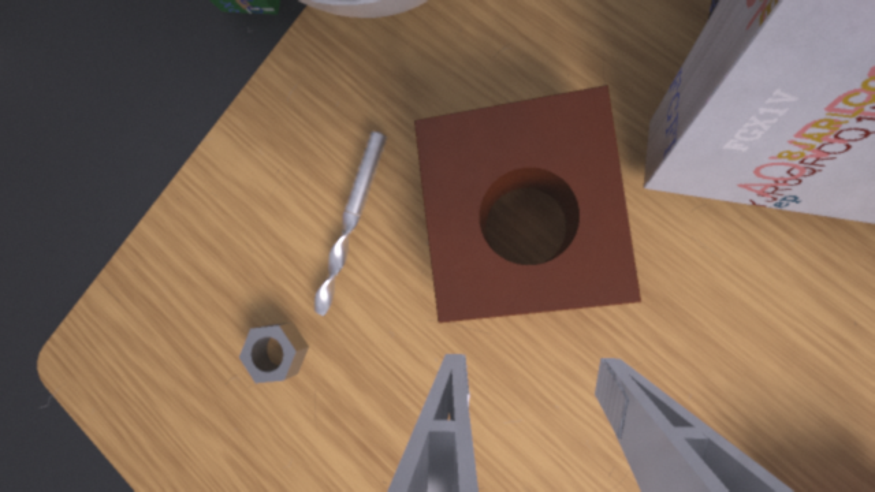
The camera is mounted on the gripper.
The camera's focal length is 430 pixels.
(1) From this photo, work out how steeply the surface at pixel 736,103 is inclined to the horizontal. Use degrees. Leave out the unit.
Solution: 73
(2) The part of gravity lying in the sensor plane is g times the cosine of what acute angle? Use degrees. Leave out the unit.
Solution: 80
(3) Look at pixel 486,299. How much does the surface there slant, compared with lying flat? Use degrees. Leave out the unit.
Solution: 0
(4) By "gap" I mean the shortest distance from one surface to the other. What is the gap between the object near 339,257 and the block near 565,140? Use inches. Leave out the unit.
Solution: 1
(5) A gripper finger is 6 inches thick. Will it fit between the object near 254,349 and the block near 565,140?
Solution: no
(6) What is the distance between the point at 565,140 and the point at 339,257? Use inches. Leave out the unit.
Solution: 5
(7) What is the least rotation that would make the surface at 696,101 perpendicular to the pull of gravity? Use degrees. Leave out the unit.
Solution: 90
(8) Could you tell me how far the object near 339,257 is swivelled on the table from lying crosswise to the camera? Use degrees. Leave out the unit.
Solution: 71
